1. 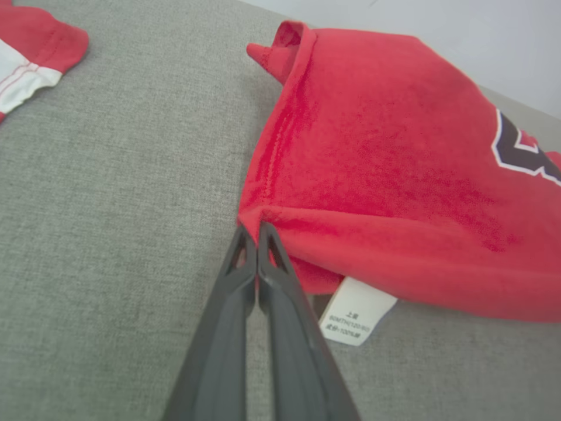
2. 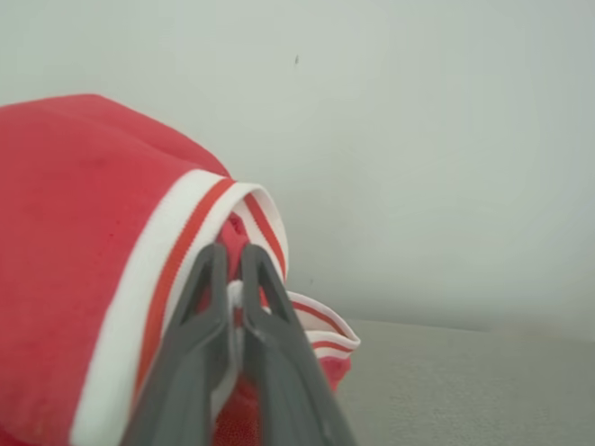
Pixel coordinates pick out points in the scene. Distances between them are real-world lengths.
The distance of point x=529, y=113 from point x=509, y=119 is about 2.6cm.
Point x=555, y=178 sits 67.8cm from the camera.
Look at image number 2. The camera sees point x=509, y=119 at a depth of 59.6cm.
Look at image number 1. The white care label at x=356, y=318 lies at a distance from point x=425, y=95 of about 12.8cm.
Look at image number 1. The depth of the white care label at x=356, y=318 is 13.1cm.
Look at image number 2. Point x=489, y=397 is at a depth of 56.5cm.
